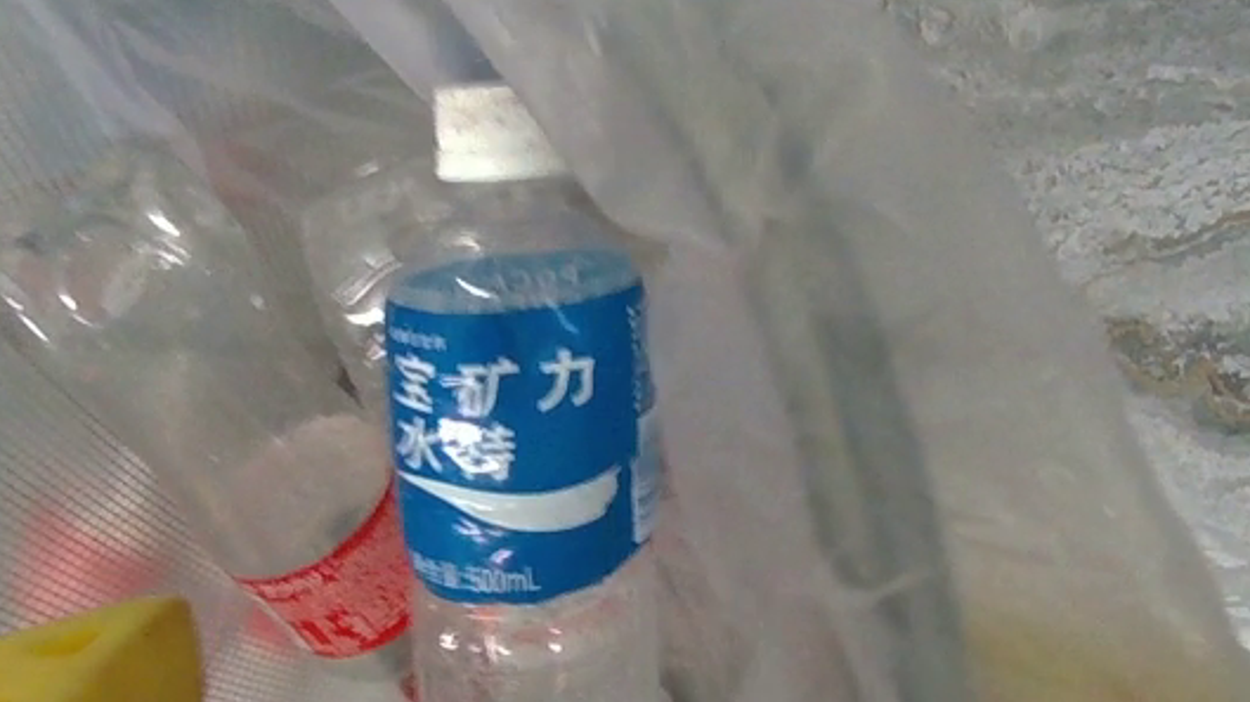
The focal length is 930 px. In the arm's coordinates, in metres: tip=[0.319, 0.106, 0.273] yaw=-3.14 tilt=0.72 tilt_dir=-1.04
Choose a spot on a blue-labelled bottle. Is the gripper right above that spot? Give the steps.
Blue-labelled bottle: at (521, 391)
Going straight down, the gripper lands at: (819, 491)
Error right in the picture ≈ -0.034 m
Error up in the picture ≈ 0.029 m
Picture right, in the arm's axes = (cos(yaw), sin(yaw)) = (cos(-3.14), sin(-3.14)) = (-1.000, -0.002)
Picture up, in the arm's axes = (-sin(yaw), cos(yaw)) = (0.002, -1.000)
Move = error right · picture right + error up · picture up = -0.034 · (-1.000, -0.002) + 0.029 · (0.002, -1.000) = (0.034, -0.029) m
New position = tip + move = (0.319, 0.106) + (0.034, -0.029) = (0.353, 0.077) m
Length of the move = √(0.034² + (-0.029)²) = 0.045 m
Lined up (within 0.02 m)? 0.045 ≥ 0.02, so no
